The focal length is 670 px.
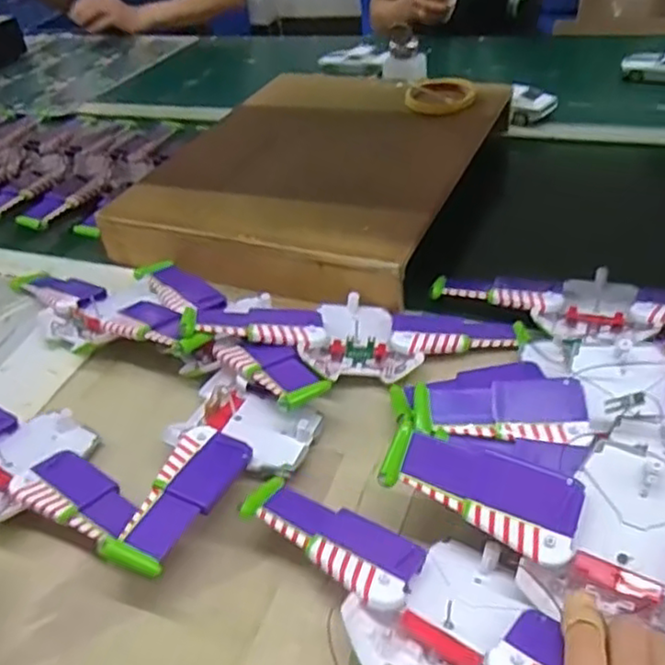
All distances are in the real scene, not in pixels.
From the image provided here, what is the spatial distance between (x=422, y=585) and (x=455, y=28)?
1.207 metres

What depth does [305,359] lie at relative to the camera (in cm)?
55.7

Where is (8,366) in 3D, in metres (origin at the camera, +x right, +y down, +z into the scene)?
(-0.311, 0.032, 0.647)

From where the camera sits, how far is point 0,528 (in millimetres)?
482

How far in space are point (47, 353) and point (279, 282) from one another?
232 mm

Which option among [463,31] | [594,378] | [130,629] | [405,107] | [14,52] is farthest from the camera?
[14,52]

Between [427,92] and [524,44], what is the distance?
1.761 ft

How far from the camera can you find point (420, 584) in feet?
1.320

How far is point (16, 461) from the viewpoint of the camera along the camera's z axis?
524 mm

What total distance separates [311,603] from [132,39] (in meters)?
1.438

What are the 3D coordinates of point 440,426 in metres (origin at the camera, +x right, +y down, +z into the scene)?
(0.076, 0.067, 0.477)

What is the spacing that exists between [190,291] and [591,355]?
1.250 feet

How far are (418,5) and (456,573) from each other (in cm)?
111.2

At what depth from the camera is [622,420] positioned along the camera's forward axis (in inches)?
18.05

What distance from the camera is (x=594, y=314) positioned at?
1.938ft

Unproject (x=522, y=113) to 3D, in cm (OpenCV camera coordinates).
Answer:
(26.2, -30.3, 93.2)

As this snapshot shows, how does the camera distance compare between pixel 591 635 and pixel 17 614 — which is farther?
pixel 17 614

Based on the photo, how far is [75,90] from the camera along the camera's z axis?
134.8 cm

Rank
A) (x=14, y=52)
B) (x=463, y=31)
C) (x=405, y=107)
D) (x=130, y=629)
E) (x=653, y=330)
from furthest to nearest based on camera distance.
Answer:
1. (x=14, y=52)
2. (x=463, y=31)
3. (x=405, y=107)
4. (x=653, y=330)
5. (x=130, y=629)

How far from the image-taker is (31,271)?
760mm

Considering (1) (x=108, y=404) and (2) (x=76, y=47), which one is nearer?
(1) (x=108, y=404)

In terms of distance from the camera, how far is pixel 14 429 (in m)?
0.548
